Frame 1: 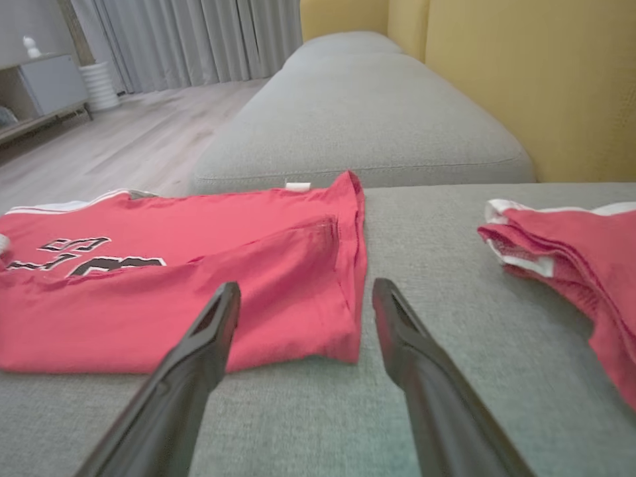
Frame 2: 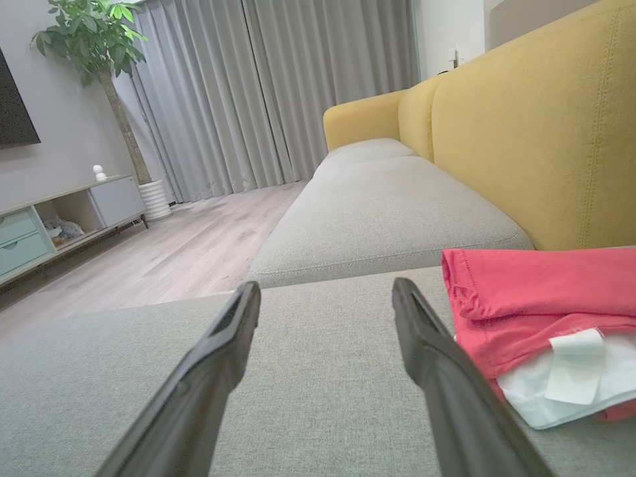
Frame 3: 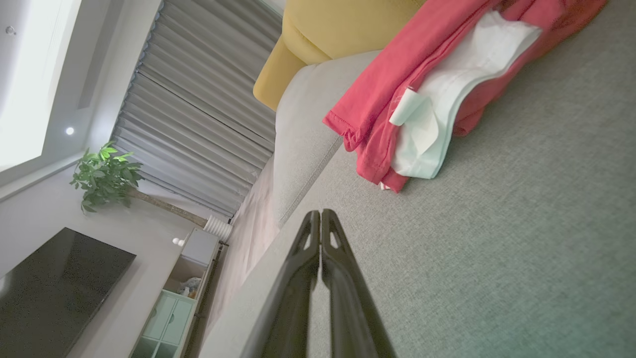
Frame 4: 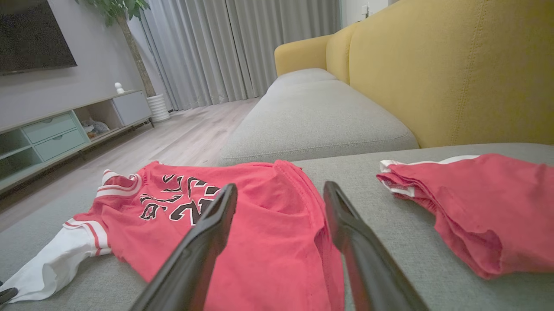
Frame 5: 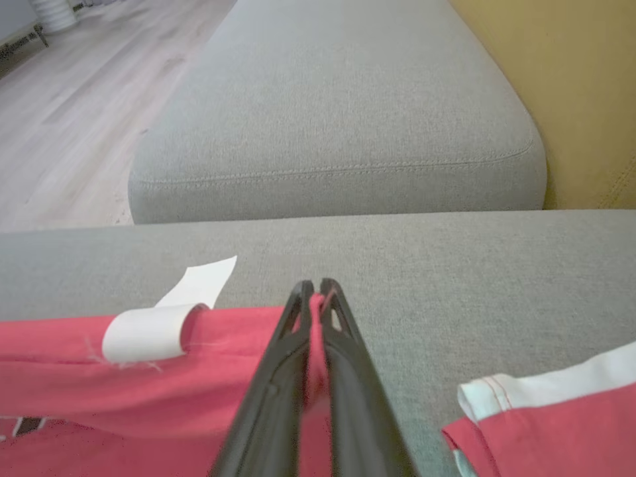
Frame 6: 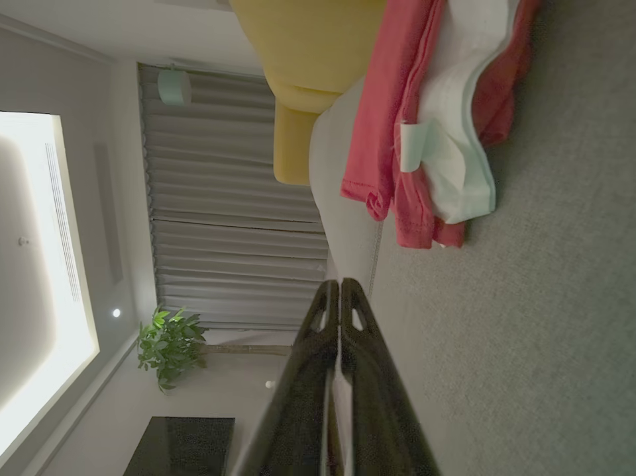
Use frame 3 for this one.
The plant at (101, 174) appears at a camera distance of 268.4 cm.
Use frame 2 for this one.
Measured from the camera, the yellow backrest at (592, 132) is 45.7 cm away.
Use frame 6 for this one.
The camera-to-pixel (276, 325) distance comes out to 420.5 cm.
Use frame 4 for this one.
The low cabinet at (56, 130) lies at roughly 166.6 cm from the camera.
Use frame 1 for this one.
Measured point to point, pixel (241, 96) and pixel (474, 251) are 286.1 cm apart.
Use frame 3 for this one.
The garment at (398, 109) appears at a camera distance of 17.8 cm.
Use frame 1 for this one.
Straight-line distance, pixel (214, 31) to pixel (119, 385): 373.5 cm.
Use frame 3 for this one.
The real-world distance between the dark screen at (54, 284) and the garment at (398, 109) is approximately 290.2 cm.
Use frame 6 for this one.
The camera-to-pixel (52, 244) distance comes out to 277.0 cm.
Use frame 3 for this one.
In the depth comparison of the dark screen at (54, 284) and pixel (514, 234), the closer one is pixel (514, 234).
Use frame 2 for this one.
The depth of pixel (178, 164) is 385.9 cm.
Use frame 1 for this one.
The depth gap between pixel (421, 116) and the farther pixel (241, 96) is 215.9 cm.
